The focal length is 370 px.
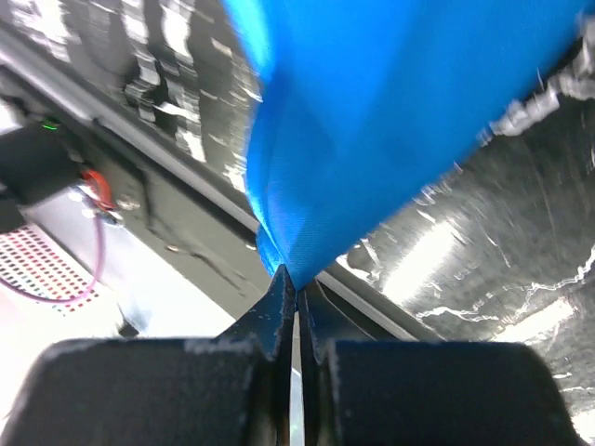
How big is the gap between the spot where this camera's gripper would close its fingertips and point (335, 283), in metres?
0.083

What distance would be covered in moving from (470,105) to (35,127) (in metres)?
0.338

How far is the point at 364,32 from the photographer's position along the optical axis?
122mm

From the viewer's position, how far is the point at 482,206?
0.460 feet

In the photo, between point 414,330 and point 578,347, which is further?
point 414,330

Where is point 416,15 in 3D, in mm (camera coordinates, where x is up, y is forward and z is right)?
(65, 111, 35)

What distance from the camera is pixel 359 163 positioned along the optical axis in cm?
13.9

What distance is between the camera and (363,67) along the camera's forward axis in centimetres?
12.7

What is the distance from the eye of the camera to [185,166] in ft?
0.837

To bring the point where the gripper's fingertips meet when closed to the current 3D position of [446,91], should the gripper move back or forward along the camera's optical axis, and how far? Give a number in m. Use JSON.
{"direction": "back", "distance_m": 0.032}

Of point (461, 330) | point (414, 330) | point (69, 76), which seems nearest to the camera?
point (461, 330)

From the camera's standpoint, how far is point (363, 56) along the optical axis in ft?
0.412

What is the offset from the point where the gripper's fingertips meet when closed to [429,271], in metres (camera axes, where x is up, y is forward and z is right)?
(-0.002, 0.026, 0.063)

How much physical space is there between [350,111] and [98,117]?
24.3 cm

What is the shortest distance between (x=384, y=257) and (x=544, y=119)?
0.317 feet

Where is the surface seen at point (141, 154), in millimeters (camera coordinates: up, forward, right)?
(56, 283, -125)

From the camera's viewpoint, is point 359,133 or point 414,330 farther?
point 414,330

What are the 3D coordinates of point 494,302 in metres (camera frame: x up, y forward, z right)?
(-0.034, 0.163, 0.087)

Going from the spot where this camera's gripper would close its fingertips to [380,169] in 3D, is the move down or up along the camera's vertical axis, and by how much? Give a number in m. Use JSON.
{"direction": "up", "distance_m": 0.041}

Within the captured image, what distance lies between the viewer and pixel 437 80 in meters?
0.116

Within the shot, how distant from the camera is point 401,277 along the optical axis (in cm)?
18.9

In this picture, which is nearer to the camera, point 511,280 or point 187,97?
point 511,280

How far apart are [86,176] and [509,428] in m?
0.376

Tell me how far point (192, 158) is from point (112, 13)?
0.092 meters

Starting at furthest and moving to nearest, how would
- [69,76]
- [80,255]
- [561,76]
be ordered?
1. [80,255]
2. [69,76]
3. [561,76]

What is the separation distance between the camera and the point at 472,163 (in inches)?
5.23

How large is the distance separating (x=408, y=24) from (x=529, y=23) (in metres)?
0.033
